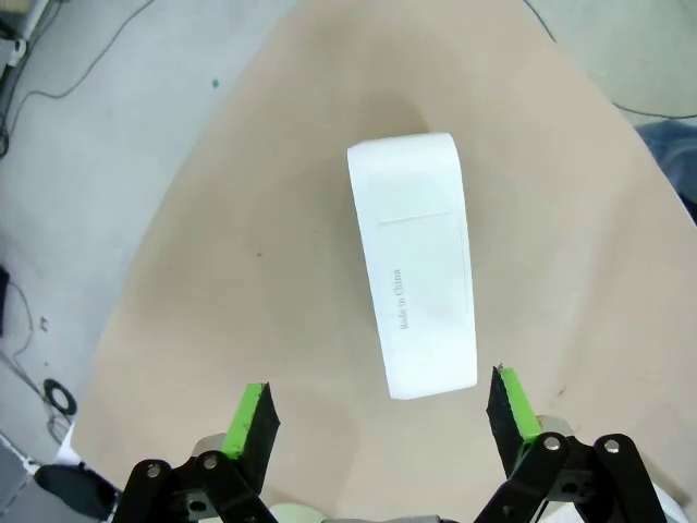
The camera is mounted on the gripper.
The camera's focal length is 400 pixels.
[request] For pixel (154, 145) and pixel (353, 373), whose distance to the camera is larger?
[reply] pixel (154, 145)
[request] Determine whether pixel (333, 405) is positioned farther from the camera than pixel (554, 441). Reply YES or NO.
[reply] YES
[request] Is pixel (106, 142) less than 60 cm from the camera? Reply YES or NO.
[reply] NO
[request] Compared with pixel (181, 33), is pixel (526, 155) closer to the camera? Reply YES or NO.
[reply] YES
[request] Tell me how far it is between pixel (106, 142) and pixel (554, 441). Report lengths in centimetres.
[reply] approximately 147.8 cm
